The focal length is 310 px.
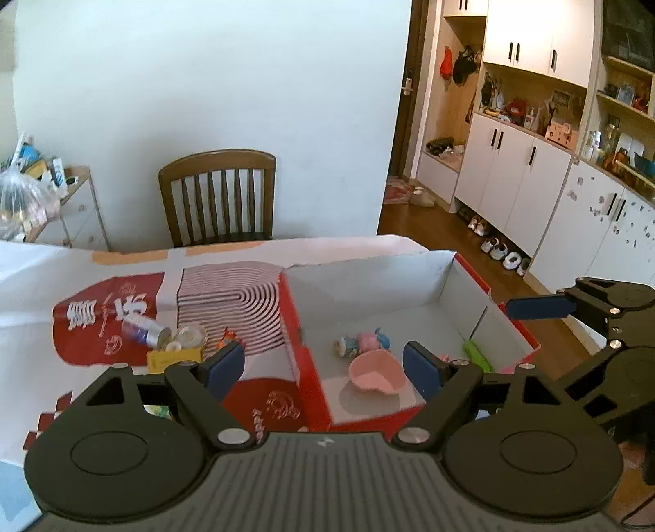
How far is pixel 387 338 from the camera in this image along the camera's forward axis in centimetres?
41.2

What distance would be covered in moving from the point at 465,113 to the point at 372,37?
6.384 ft

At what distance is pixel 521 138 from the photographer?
5.463 ft

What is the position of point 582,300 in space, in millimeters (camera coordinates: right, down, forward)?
(176, 19, 153)

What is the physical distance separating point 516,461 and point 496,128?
2482 mm

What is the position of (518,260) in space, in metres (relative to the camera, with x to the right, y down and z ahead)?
(1.404, -0.089, 1.911)

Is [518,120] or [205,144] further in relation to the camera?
[518,120]

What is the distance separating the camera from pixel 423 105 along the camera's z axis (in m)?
2.55

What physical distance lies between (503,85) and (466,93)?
1.658ft

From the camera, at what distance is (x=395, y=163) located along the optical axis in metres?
2.99

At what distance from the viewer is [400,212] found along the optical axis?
2557mm

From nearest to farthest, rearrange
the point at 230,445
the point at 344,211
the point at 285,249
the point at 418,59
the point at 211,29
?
the point at 230,445, the point at 285,249, the point at 211,29, the point at 344,211, the point at 418,59

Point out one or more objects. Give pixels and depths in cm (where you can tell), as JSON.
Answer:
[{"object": "patterned cloth", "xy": [102, 311], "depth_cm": 40.7}, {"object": "round lid", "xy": [188, 334], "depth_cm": 39.7}, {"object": "pink heart-shaped bowl", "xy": [377, 373], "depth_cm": 39.0}, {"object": "wooden chair", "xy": [217, 197], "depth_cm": 115.9}, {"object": "small bottle", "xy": [143, 327], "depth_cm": 36.9}, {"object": "yellow box", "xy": [174, 357]}]

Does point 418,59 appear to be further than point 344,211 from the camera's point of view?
Yes

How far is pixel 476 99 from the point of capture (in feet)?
6.52

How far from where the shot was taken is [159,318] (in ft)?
1.40

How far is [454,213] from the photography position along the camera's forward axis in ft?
8.58

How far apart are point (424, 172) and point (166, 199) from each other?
8.356 ft
